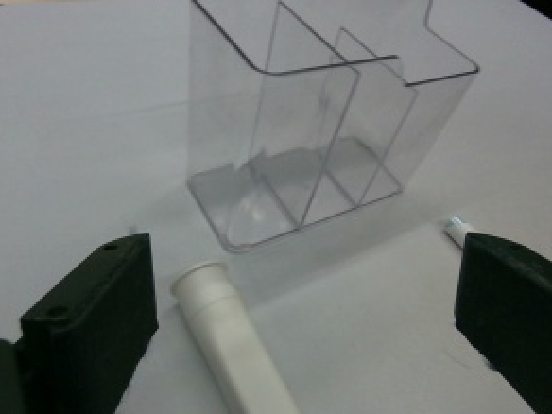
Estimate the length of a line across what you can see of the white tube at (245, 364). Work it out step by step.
Physical size ≈ 2.1 cm
Edge pixels: (217, 379), (268, 354)
Size in the image = √((268 - 217)² + (379 - 354)²) = 57 px
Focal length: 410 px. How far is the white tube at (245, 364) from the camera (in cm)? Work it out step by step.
Distance = focal length · physical size / size in the image = 410 · 2.1 / 57 = 15.1 cm
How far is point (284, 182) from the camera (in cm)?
18.8
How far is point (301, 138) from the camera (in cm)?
17.0
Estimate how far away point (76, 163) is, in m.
0.23
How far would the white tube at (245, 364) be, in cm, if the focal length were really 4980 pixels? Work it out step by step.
Distance = focal length · physical size / size in the image = 4980 · 2.1 / 57 = 183.5 cm
